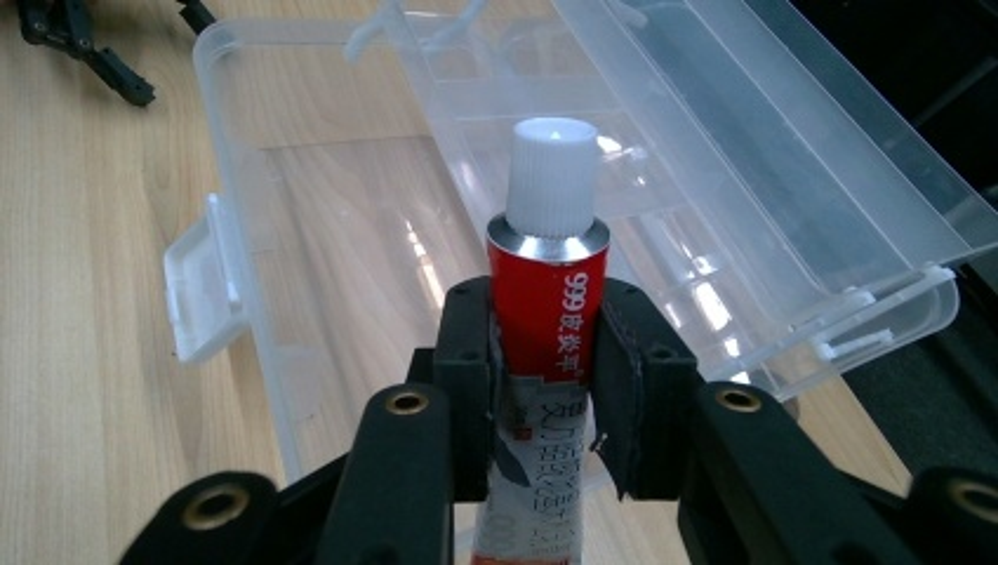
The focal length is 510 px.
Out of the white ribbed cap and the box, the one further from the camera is the box.
